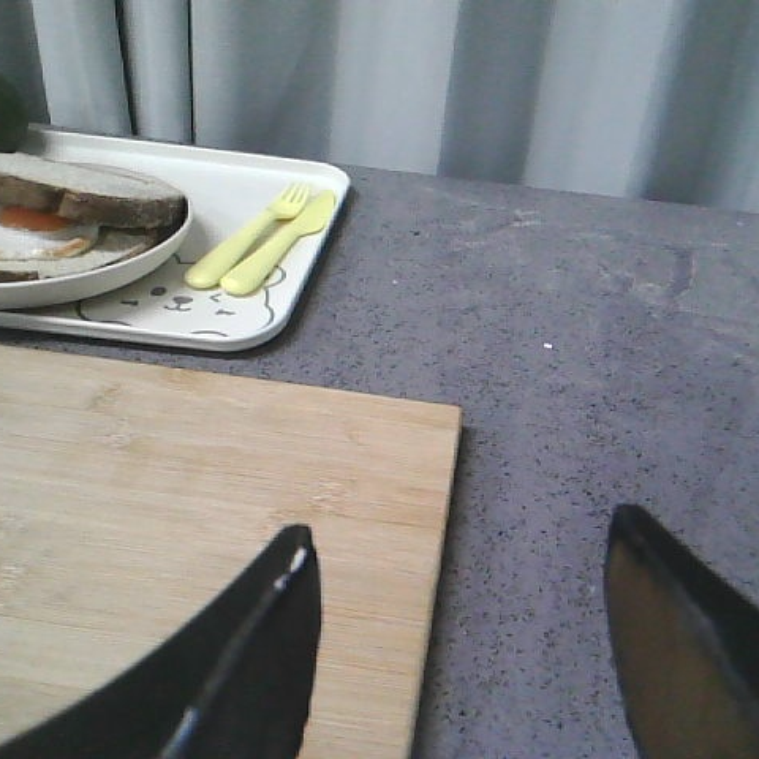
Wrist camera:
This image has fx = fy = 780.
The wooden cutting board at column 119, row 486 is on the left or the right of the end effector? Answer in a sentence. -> Compared with the jaws, the wooden cutting board at column 119, row 486 is off to the left.
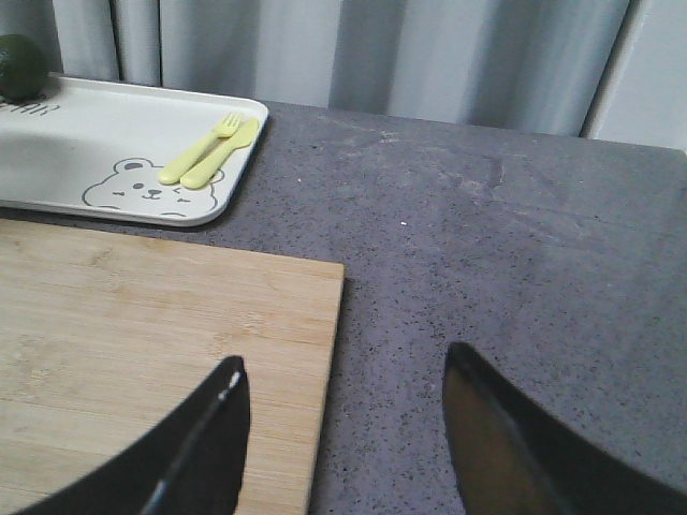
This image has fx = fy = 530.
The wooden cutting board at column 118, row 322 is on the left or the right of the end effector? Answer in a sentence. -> Compared with the jaws, the wooden cutting board at column 118, row 322 is off to the left.
